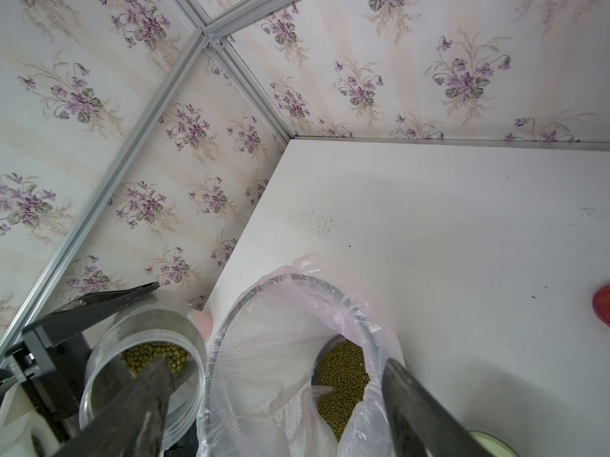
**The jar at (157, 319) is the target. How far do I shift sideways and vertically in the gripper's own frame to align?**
8.0cm left; 4.3cm down

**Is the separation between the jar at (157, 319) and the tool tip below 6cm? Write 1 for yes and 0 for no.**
0

